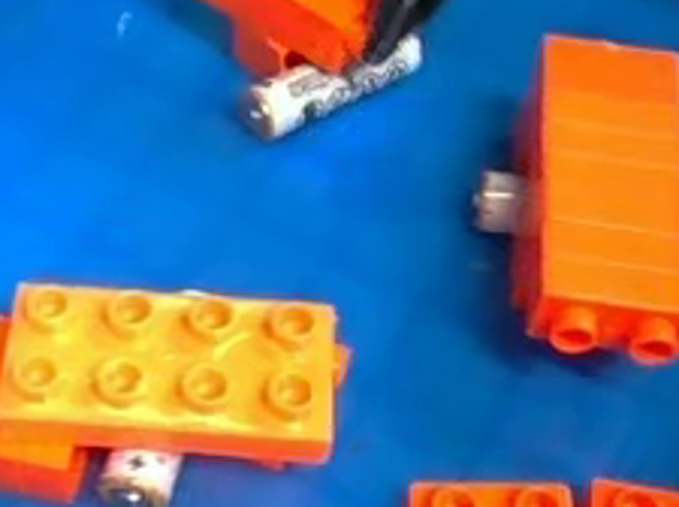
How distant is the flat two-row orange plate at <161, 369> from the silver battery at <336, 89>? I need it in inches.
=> 3.7 inches
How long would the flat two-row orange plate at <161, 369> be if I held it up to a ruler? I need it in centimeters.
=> 5.9 centimeters
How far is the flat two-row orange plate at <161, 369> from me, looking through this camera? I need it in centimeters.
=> 21.3 centimeters
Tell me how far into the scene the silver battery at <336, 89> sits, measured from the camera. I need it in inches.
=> 10.8 inches
